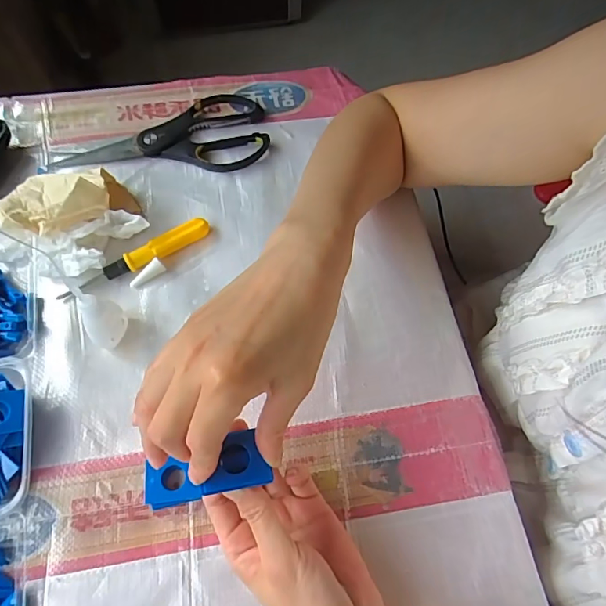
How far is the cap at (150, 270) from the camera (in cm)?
40.8
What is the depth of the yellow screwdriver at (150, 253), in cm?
40.8
